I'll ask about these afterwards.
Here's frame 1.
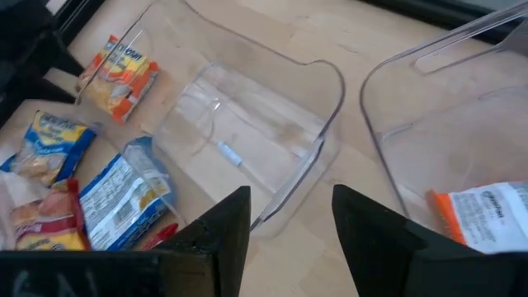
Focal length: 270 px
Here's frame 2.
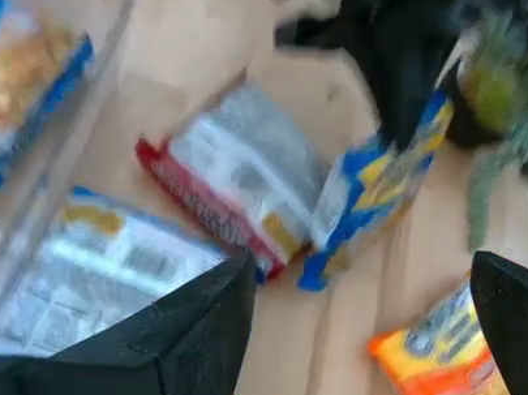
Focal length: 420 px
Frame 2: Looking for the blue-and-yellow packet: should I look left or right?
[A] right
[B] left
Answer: A
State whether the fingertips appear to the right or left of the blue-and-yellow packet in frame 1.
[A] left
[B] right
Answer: B
